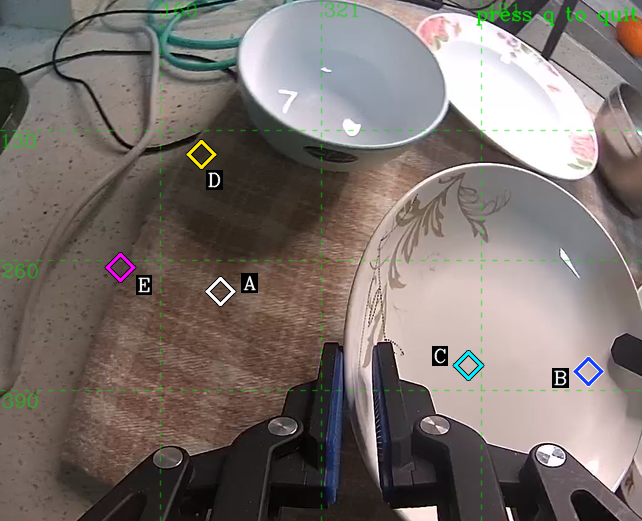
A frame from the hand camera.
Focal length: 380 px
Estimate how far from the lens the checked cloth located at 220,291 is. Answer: 0.175 metres
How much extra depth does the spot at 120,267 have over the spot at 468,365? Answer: 0.042 metres
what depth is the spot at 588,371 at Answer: 0.161 metres
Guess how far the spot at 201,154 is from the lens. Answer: 0.194 metres
